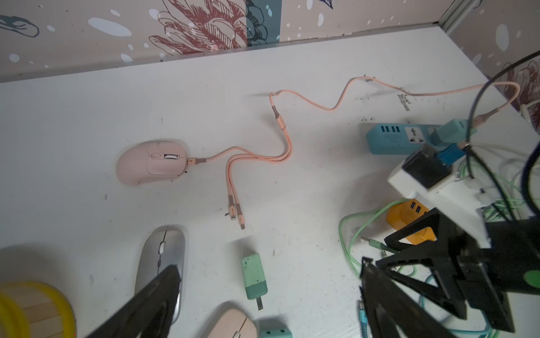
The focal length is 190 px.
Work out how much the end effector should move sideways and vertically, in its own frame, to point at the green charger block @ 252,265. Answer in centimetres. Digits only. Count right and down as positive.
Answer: -2.2, 13.0
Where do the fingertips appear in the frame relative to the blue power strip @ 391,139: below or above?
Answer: below
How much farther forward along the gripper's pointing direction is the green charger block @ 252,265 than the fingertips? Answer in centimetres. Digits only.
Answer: 10.1
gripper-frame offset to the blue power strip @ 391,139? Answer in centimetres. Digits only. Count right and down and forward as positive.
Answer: 23.1, 3.2, 27.7
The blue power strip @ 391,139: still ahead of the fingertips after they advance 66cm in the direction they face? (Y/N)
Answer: N
